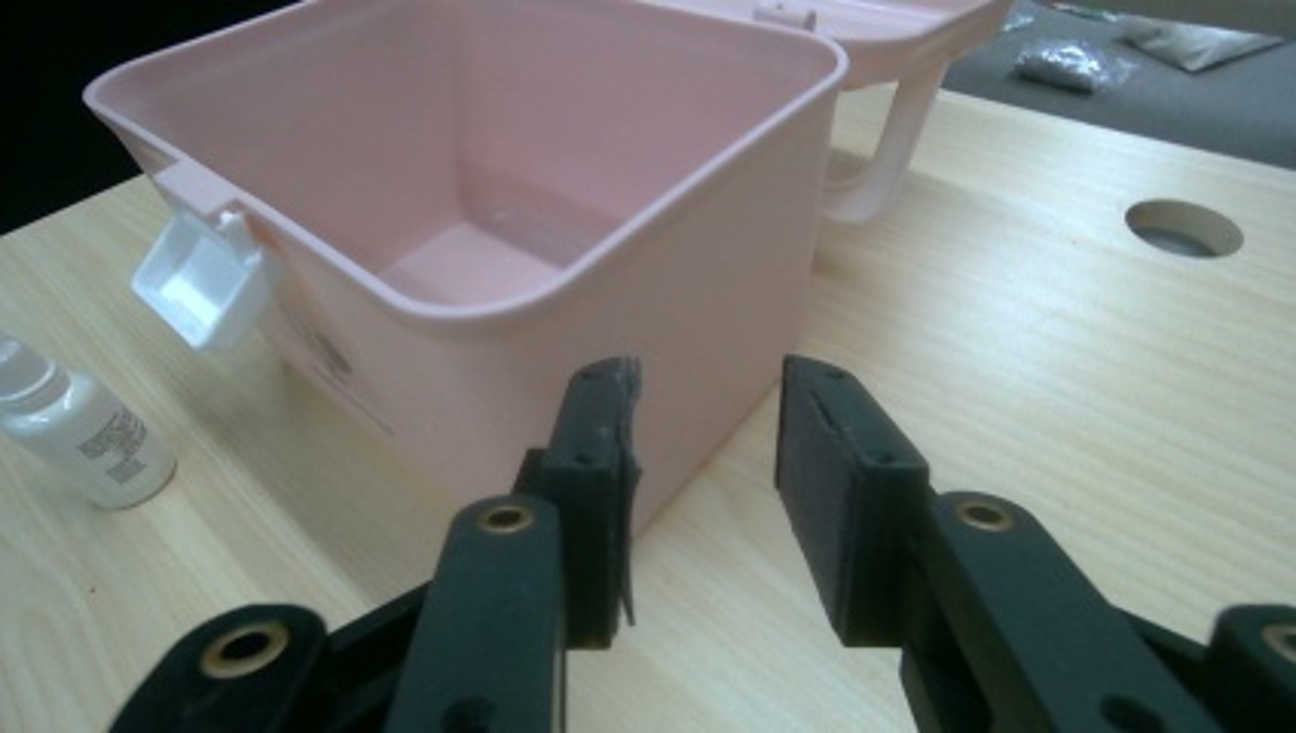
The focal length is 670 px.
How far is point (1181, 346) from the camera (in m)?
0.276
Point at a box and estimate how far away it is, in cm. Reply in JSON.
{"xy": [673, 230], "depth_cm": 15.7}
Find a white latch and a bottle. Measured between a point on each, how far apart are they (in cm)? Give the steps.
White latch: pixel (197, 282), depth ≈ 17.6 cm
Bottle: pixel (77, 419), depth ≈ 23.1 cm
Offset across the image ≈ 9.0 cm
Depth offset = 23.1 − 17.6 = 5.5 cm
Distance = √(offset across the image² + depth offset²) = √(9.0² + 5.5²) = 10.5 cm
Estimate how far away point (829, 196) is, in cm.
30.7
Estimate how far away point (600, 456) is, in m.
0.076
